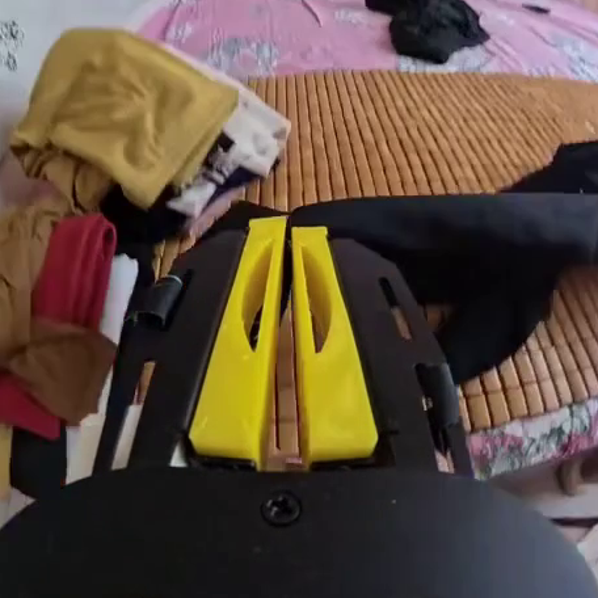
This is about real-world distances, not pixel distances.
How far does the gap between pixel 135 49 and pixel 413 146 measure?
55.5 cm

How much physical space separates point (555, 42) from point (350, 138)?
3.853 feet

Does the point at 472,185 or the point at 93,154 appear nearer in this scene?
the point at 93,154

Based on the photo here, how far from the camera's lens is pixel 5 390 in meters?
0.321

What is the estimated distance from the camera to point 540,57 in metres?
0.939

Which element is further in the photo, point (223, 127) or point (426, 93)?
point (426, 93)

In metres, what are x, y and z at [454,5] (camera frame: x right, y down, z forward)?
(0.628, -1.107, 1.062)

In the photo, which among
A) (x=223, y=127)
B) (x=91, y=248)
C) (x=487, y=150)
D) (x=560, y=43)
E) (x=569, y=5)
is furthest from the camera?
(x=569, y=5)

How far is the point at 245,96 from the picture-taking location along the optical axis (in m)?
0.574

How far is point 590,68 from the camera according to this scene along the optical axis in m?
0.908

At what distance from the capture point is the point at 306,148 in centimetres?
70.1

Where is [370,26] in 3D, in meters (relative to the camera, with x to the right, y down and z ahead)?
(0.268, -0.965, 1.078)

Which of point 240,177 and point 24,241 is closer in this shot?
point 24,241

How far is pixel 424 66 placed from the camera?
2.919 ft

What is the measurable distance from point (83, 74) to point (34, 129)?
0.125 metres

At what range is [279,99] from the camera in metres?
0.818

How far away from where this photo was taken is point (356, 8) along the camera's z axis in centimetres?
119.4

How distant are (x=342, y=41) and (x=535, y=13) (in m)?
1.148

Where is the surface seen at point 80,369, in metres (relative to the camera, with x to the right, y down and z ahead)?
(-0.237, 0.086, 0.369)

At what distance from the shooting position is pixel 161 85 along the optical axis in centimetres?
45.6

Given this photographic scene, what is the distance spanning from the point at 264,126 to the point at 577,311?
594 millimetres

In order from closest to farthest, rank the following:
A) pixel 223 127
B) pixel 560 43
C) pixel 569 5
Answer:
pixel 223 127 < pixel 560 43 < pixel 569 5

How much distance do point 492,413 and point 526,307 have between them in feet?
0.475
